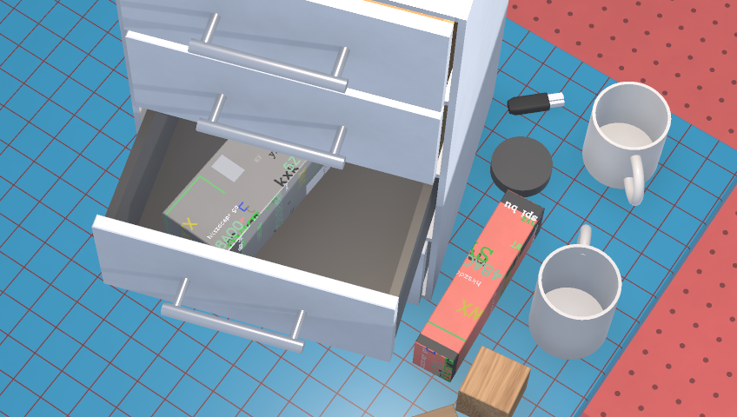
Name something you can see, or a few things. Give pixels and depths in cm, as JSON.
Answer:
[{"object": "mug", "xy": [626, 136], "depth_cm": 194.7}]

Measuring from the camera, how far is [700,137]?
1.953 metres

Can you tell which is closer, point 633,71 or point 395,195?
point 395,195

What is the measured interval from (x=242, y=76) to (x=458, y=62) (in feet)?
0.613

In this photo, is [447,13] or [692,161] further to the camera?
[692,161]

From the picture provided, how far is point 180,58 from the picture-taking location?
1.579 metres

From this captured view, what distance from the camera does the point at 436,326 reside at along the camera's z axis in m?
1.802

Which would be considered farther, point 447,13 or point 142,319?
point 142,319

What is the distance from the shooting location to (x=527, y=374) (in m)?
1.783

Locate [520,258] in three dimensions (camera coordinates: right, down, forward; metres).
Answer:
(0.141, 0.046, 1.866)

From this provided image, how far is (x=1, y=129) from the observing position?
1938mm

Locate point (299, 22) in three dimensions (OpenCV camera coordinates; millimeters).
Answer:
(-51, -137, 1481)

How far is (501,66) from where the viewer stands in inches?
78.14

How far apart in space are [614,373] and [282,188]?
1176 millimetres

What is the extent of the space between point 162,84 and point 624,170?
19.37 inches

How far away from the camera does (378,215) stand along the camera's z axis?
1762 mm

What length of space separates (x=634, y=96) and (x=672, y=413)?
0.940 m

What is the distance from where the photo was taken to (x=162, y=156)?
177.4 cm
